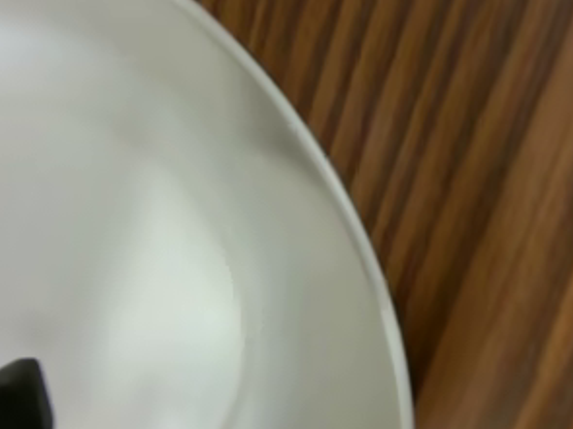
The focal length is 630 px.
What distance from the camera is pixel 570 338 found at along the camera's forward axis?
14.2 cm

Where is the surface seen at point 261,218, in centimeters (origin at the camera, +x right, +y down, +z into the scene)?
(-0.6, 0.1, 15.2)

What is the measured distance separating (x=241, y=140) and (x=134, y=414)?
8.0 cm

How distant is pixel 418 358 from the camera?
0.499 feet

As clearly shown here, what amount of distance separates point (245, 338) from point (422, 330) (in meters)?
0.044

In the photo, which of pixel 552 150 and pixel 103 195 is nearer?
pixel 552 150

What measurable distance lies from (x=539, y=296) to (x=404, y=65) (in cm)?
6.1

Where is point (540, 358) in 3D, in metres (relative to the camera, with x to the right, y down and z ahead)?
(0.060, 0.034, 0.145)

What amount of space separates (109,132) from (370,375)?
8.6cm

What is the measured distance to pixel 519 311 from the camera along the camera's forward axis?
0.471ft

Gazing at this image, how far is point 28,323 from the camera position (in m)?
0.175

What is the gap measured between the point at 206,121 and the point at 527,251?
3.15 inches

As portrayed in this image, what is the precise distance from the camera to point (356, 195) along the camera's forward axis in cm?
14.6

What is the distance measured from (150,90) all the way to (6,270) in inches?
2.48

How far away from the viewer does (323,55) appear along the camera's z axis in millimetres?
139

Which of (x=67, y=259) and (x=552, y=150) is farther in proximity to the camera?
(x=67, y=259)

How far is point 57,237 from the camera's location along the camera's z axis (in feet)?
0.547

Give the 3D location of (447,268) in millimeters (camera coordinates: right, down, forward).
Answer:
(38, 13, 145)

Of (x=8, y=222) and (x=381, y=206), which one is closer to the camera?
(x=381, y=206)

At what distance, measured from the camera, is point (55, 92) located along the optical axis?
6.16 inches

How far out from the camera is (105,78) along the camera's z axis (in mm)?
153
